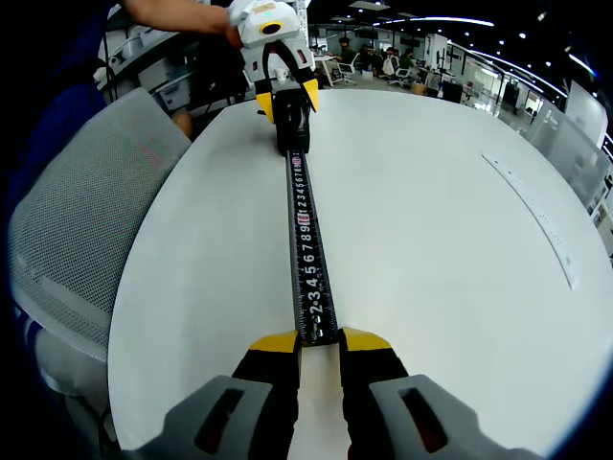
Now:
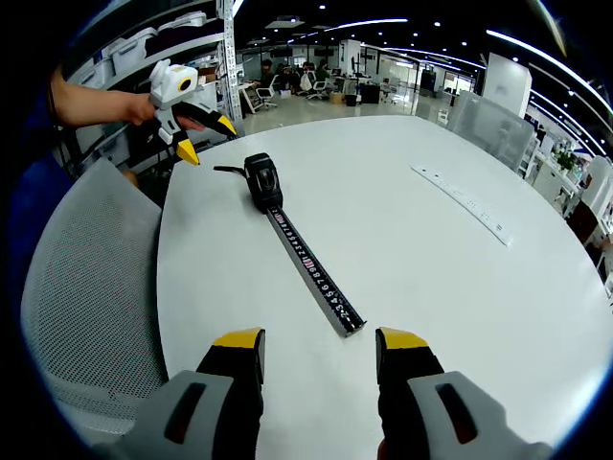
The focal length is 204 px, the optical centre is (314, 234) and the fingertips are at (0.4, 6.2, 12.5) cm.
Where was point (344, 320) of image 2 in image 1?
[311, 318]
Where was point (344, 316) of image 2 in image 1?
[314, 312]
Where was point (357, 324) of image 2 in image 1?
[328, 331]
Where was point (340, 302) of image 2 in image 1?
[319, 288]
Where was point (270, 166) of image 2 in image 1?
[300, 100]
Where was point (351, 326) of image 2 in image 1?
[315, 331]
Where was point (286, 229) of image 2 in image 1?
[298, 174]
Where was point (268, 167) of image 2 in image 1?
[298, 102]
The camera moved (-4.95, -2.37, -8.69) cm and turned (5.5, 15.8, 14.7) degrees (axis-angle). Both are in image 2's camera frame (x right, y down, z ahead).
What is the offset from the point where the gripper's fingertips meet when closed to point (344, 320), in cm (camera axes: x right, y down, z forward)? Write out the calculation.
In image 1: (311, 318)
Lens distortion: small
Without the rotation = (311, 318) rotated by (-5.5, -15.8, -14.7) degrees = (278, 350)
Shift in x = 278 - 344 = -66 px
Pixels from centre = 278 - 314 = -36 px
Depth = (focal length × move right - pixels from centre × move ahead) / shift = (204 × (-4.95) - (-36) × (-8.69)) / (-66) = (-1009.8 - 312.84) / (-66) = -1322.64 / (-66) = 20.0 cm
Right of the camera ≈ 3.2 cm
Down from the camera ≈ 9.1 cm
From the fingertips = (right, down, depth) - fingertips = (3.2, 9.1, 20.0) - (0.4, 6.2, 12.5) = (2.8, 2.9, 7.5) cm
Between the fingers? no
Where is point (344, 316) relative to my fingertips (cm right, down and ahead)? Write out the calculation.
In image 1: (314, 312)
Lens distortion: small
Without the rotation = (314, 312) rotated by (-5.5, -15.8, -14.7) degrees = (280, 342)
Shift in x = 280 - 344 = -64 px
Pixels from centre = 280 - 314 = -34 px
Depth = (focal length × move right - pixels from centre × move ahead) / shift = (204 × (-4.95) - (-34) × (-8.69)) / (-64) = (-1009.8 - 295.46) / (-64) = -1305.26 / (-64) = 20.4 cm
Right of the camera ≈ 3.2 cm
Down from the camera ≈ 8.7 cm
From the fingertips = (right, down, depth) - fingertips = (3.2, 8.7, 20.4) - (0.4, 6.2, 12.5) = (2.8, 2.5, 7.9) cm
Between the fingers? no
